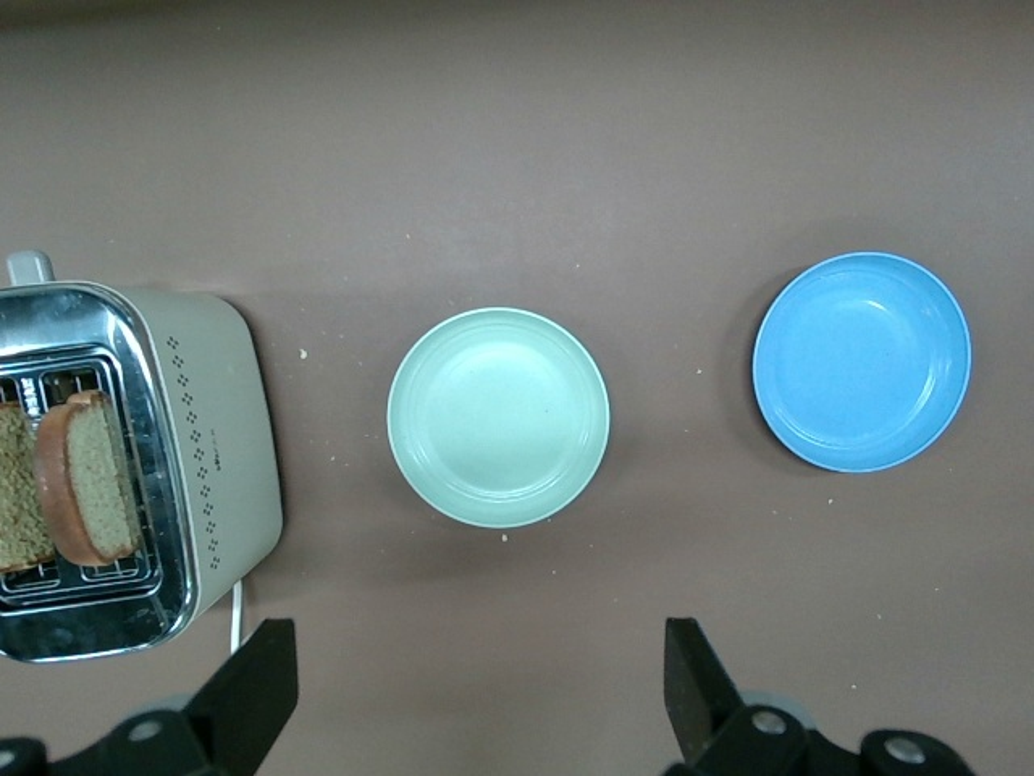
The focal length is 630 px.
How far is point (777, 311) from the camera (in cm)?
56.2
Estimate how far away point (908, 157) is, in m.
0.564
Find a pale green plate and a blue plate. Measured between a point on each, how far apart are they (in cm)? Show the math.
Pale green plate: at (498, 417), depth ≈ 57.9 cm
Blue plate: at (860, 362), depth ≈ 57.4 cm
Offset in the image plane ≈ 33.7 cm
Depth offset = 57.9 - 57.4 = 0.5 cm
Total distance = sqrt(offset in the image plane^2 + depth offset^2) = sqrt(33.7^2 + 0.5^2) = 33.7 cm
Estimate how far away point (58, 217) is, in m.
0.564
